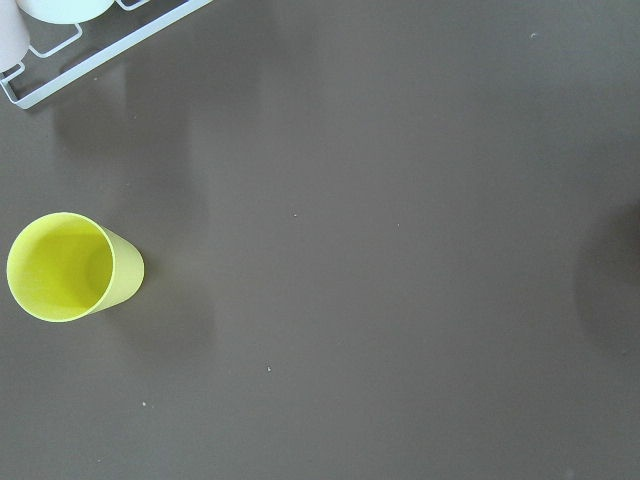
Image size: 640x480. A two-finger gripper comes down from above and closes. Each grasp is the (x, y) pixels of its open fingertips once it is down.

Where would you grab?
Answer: [[70, 329], [85, 209]]

